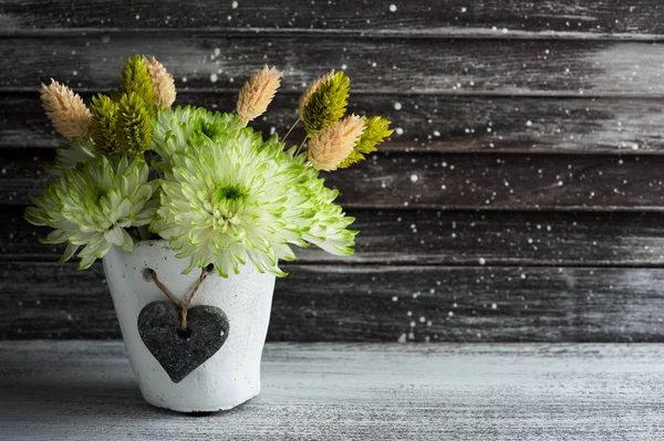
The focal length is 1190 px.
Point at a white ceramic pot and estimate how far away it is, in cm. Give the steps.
Location: (217, 292)
Edges: (115, 248), (255, 396)
Apparent span = √((255 − 115)² + (396 − 248)²) = 204 px
True span ≈ 13.3 cm
Depth = focal length × true span / apparent span = 1190 × 13.3 / 204 = 77.6 cm
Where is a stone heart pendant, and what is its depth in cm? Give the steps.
Location: (180, 339)
Edges: (138, 333), (227, 337)
Apparent span = √((227 − 138)² + (337 − 333)²) = 89 px
True span ≈ 5.7 cm
Depth = focal length × true span / apparent span = 1190 × 5.7 / 89 = 76.2 cm
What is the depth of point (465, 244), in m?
0.986
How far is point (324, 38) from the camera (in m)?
0.962
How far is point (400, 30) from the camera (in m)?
0.959
